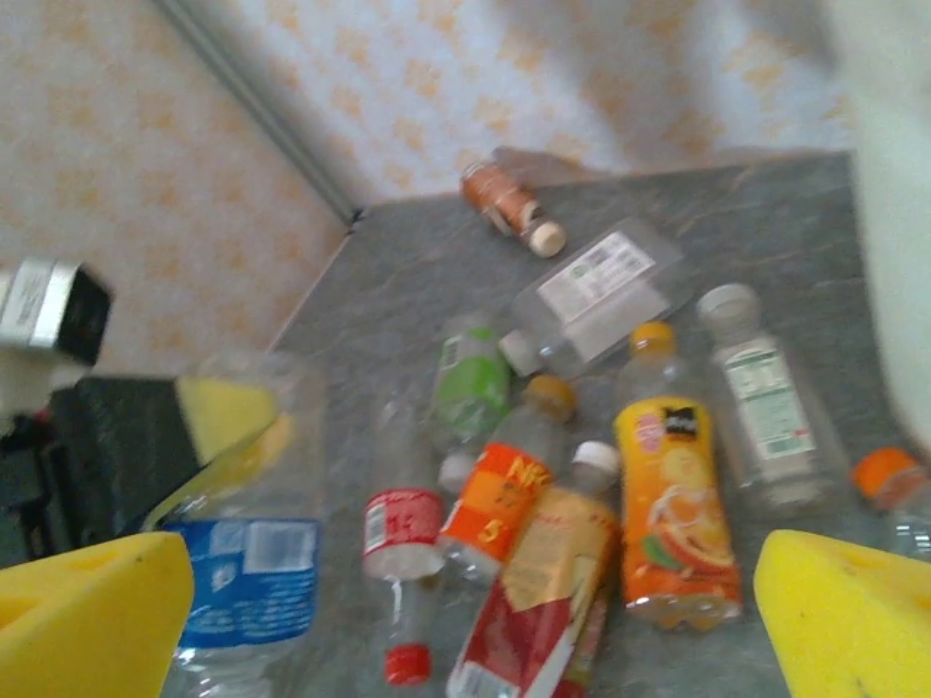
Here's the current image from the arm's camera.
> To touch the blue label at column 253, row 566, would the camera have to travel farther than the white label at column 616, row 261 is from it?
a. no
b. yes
a.
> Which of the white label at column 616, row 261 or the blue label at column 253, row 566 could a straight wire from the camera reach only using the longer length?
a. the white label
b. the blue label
a.
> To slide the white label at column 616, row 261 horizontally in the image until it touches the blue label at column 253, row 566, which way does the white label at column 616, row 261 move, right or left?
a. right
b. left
b.
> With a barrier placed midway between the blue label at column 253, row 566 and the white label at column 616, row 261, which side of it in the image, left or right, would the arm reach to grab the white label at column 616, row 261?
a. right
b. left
a.
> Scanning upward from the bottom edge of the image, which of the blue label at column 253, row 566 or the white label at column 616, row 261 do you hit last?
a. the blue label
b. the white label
b.
